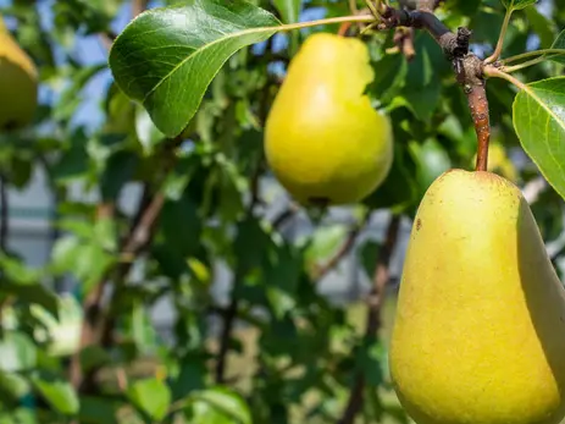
The direct distance between the pear stem at x=477, y=106 and the pear at x=482, y=320 works out to 7.9 cm.
A gripper closing on the pear stem at x=477, y=106 needs an opening of about 0.7 cm.
Tip to tip, the pear stem at x=477, y=106 measures about 4.2 cm.
The estimated depth of the pear at x=482, y=320 from the camera is 52.3 cm.
